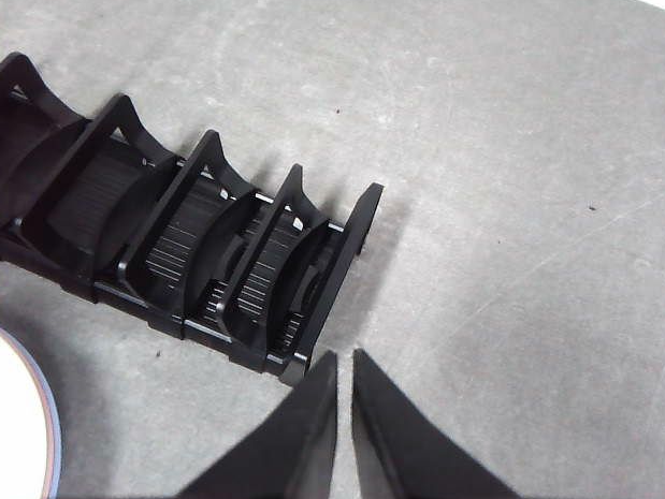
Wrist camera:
Seen from the camera, the grey table at <506, 189> lies at a depth of forty centimetres.
The z-distance from the camera to the point at <96, 484> is twenty-eight centimetres.
In the comparison between the point at <404, 97> and the point at <531, 386>, the closer to the camera is the point at <531, 386>.
As the crow flies, the grey table at <506, 189> to the point at <96, 484> is thirty-five centimetres.
The difference in camera distance, the point at <331, 117> minus the point at <176, 387>, is eleven centimetres.
Along the camera's viewing axis, the point at <98, 69> is forty-one centimetres out.
From the viewpoint of this photo, the point at <492, 54> is forty-seven centimetres away.
